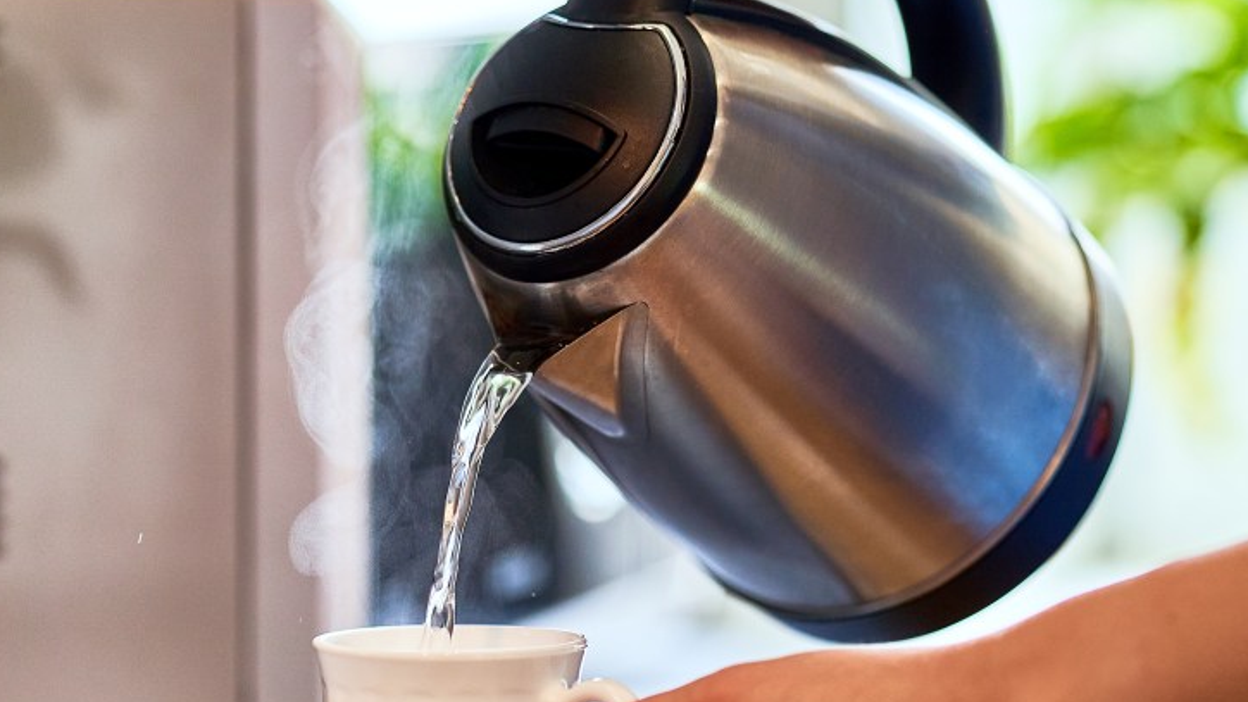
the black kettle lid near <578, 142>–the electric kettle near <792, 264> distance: 2.7 inches.
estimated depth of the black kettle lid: 40.4 inches.
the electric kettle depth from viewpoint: 41.2 inches.
